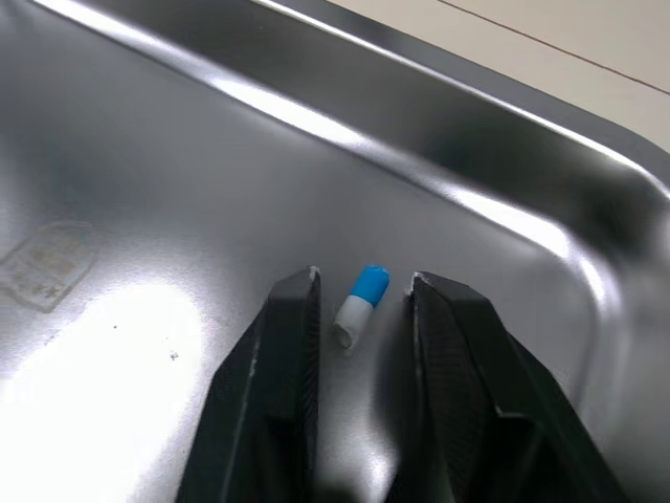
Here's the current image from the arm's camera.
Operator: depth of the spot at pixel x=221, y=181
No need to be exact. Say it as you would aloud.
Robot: Twelve centimetres.
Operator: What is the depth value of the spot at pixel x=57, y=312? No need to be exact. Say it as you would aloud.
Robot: Ten centimetres.
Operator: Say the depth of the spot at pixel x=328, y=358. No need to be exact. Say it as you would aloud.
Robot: Ten centimetres.
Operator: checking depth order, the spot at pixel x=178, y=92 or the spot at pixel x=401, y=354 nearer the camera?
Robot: The spot at pixel x=401, y=354.
